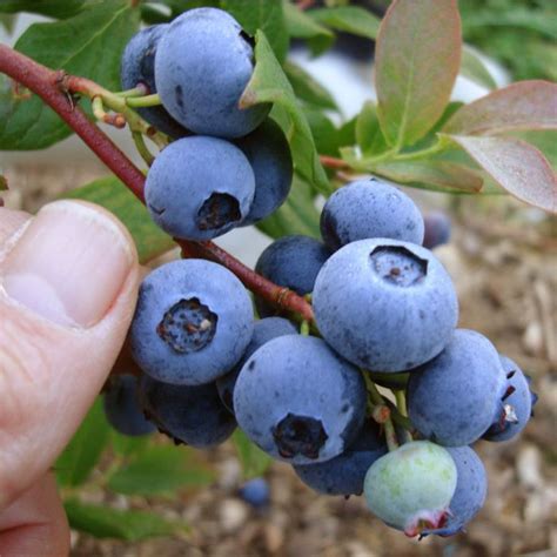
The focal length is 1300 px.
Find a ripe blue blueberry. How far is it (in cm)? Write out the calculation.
Position in the image: (384, 304)
Opposite edges: (315, 282), (455, 326)
Size in pixels = √((455 − 315)² + (326 − 282)²) = 147 px
True size ≈ 1.8 cm
Depth = focal length × true size ÷ size in pixels = 1300 × 1.8 ÷ 147 = 15.9 cm
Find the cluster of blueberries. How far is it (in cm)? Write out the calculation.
Position in the image: (348, 334)
Opposite edges: (126, 52), (468, 521)
Size in pixels = √((468 − 126)² + (521 − 52)²) = 580 px
True size ≈ 7.4 cm
Depth = focal length × true size ÷ size in pixels = 1300 × 7.4 ÷ 580 = 16.6 cm
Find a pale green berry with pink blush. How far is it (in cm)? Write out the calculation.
Position in the image: (411, 487)
Opposite edges: (381, 518), (447, 451)
Size in pixels = √((447 − 381)² + (518 − 451)²) = 94 px
True size ≈ 1.1 cm
Depth = focal length × true size ÷ size in pixels = 1300 × 1.1 ÷ 94 = 15.2 cm
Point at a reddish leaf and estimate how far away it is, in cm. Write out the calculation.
Position in the image: (433, 174)
Opposite edges: (376, 167), (482, 180)
Size in pixels = √((482 − 376)² + (180 − 167)²) = 107 px
True size ≈ 1.7 cm
Depth = focal length × true size ÷ size in pixels = 1300 × 1.7 ÷ 107 = 20.7 cm
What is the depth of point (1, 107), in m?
0.215
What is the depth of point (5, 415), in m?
0.176
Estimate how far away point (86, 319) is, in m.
0.183
